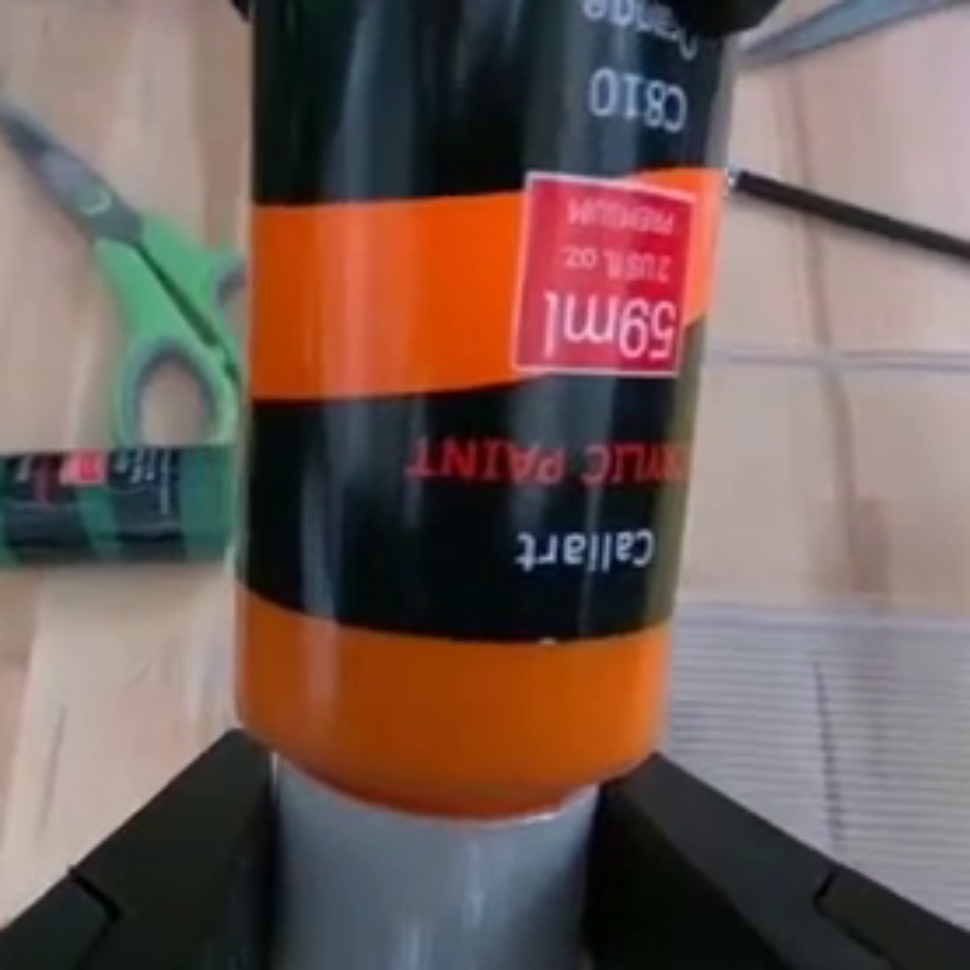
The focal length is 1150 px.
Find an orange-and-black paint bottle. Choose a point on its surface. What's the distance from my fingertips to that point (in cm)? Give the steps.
Where the fingertips would meet: pixel (442, 790), depth: about 10.9 cm
Orange-and-black paint bottle: pixel (488, 180), depth: about 6.9 cm
Forward = object depth - fingertip depth = 6.9 - 10.9 = -4.0 cm
Right of the fingertips: about -0.1 cm
Down from the fingertips: about -4.4 cm
Total distance = sqrt(forward^2 + right^2 + down^2) = sqrt((-4.0)^2 + (-0.1)^2 + (-4.4)^2) = 5.9 cm
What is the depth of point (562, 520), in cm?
7.4
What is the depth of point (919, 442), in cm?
33.5
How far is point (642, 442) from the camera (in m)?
0.07
